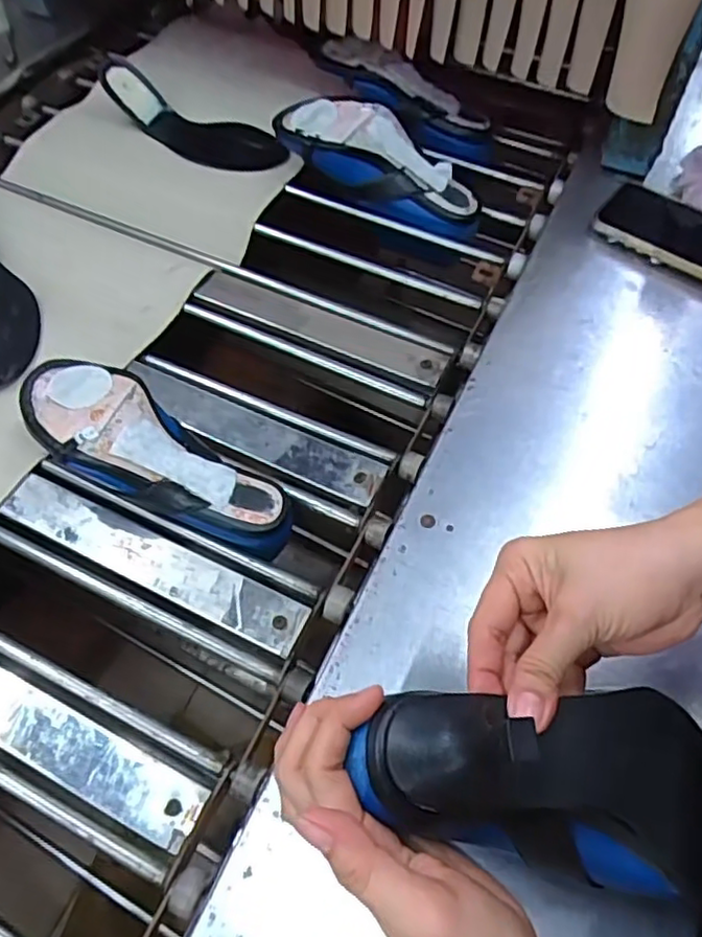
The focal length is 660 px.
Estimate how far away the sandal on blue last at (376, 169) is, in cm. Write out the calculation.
Opposite edges: (304, 101), (473, 237)
Physical span ≈ 22.8 cm
Span in the image = √((473 - 304)² + (237 - 101)²) = 217 px
Distance = focal length × physical span / span in the image = 660 × 22.8 / 217 = 69.3 cm
